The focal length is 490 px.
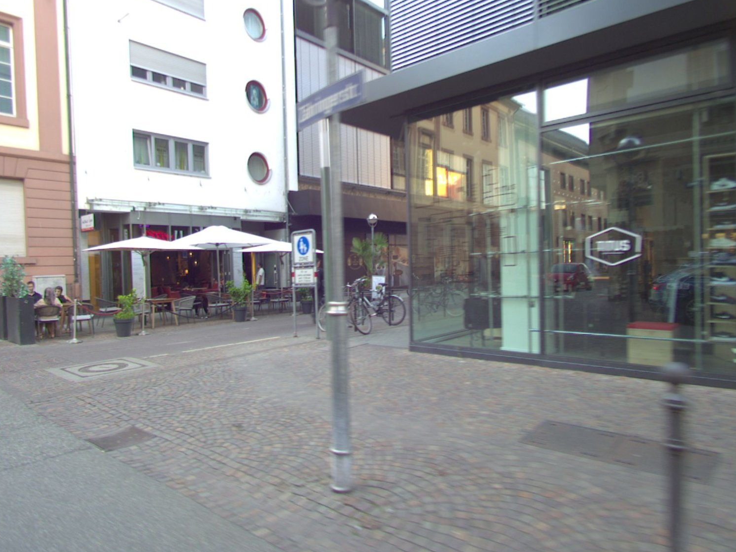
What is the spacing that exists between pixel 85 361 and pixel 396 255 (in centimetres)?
2008

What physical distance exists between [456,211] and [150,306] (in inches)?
361

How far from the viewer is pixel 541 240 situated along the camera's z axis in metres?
7.16

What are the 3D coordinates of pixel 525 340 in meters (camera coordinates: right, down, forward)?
(2.25, 0.89, 7.31)

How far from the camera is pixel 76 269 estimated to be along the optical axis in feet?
46.1

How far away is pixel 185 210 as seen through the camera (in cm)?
1700

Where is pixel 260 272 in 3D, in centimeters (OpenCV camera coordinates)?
(-442, -15, 1991)

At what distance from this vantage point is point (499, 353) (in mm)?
7108

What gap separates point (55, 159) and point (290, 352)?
1045 cm

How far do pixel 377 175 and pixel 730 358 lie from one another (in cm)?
2089

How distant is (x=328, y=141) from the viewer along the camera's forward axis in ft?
10.5

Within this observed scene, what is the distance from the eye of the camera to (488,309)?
7719 mm

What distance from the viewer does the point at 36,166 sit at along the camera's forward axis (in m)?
13.2

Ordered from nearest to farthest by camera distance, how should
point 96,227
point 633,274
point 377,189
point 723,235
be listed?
point 723,235, point 633,274, point 96,227, point 377,189

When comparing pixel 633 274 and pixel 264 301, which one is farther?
pixel 264 301

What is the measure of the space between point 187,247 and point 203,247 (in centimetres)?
299

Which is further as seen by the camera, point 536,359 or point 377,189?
point 377,189

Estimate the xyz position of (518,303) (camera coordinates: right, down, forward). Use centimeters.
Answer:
(219, 39, 743)

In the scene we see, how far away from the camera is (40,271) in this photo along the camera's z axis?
1330 centimetres

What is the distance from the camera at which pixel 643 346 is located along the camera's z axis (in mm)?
6266

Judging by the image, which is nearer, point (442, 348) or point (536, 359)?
point (536, 359)

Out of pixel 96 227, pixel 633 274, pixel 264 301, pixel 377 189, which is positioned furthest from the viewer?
pixel 377 189

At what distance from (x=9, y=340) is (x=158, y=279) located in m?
9.90
